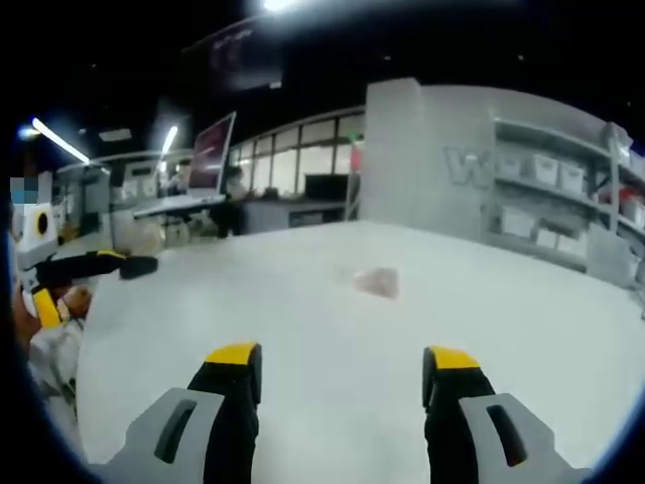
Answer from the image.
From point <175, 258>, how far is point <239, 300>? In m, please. 0.273 meters
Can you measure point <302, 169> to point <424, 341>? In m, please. 4.489 meters
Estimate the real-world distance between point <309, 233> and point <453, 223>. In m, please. 1.190 meters
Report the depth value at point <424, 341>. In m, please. 0.227 meters
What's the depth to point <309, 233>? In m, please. 0.762 meters
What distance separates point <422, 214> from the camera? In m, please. 1.533 meters
